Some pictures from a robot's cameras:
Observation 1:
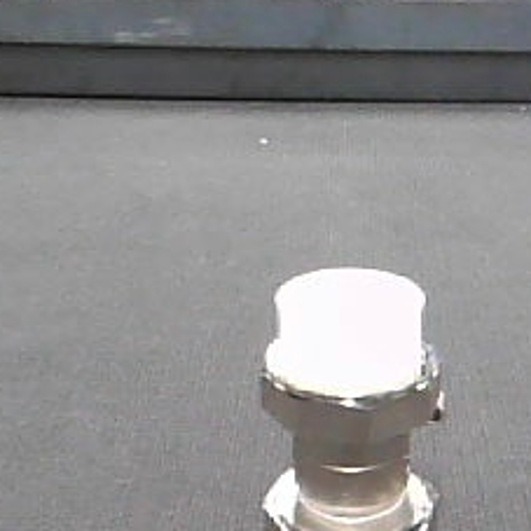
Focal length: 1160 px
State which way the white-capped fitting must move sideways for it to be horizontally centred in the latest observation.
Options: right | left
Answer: left
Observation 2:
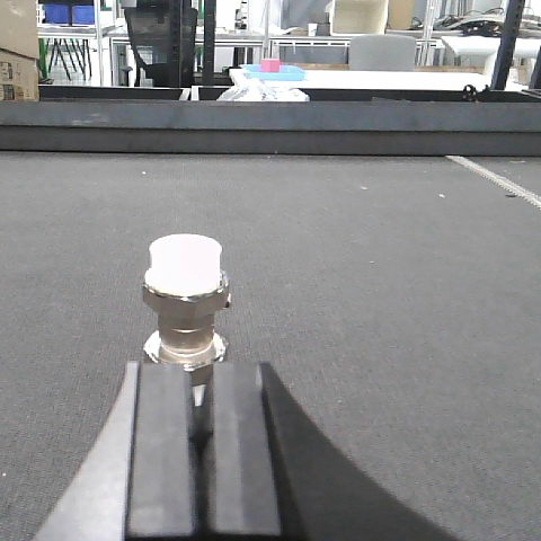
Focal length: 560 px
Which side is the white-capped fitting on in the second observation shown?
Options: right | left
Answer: left
